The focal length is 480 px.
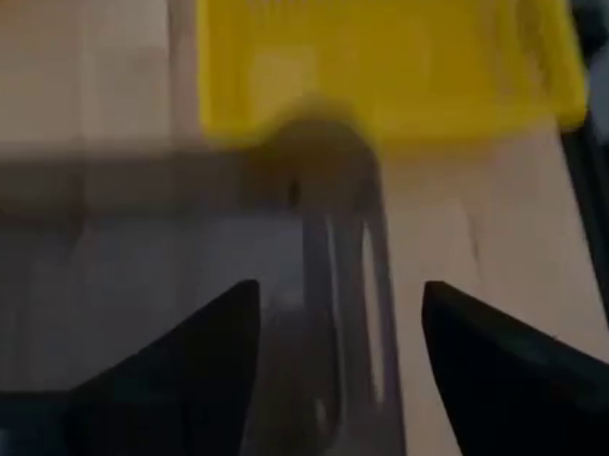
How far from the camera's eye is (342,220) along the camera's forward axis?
22.5cm

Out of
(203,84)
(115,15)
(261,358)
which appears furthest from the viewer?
(115,15)

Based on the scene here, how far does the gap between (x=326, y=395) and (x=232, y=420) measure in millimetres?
135

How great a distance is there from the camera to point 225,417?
0.075 meters

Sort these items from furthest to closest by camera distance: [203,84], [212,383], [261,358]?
[261,358], [203,84], [212,383]

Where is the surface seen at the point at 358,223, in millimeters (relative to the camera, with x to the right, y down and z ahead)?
(26, -2, 225)

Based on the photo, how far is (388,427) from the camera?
206 mm

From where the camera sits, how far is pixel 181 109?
9.21 inches

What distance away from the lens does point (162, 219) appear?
22.2 cm

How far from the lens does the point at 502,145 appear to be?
238 mm

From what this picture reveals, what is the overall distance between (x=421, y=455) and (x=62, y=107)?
23.3 cm

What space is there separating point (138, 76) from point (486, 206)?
0.184 meters

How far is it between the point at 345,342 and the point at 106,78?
174 mm

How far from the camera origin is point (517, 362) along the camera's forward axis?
0.070 meters

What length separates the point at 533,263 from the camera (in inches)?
8.85

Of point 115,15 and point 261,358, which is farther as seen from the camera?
point 115,15

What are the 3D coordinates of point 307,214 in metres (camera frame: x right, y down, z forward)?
(0.001, -0.006, 0.225)

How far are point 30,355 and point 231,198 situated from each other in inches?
4.39

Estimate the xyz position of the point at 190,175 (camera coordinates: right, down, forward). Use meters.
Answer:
(-0.055, -0.025, 0.227)

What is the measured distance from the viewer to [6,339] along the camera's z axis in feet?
0.681

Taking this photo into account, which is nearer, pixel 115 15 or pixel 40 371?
pixel 40 371

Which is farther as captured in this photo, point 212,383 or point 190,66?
point 190,66

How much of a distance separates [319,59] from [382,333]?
0.460 feet
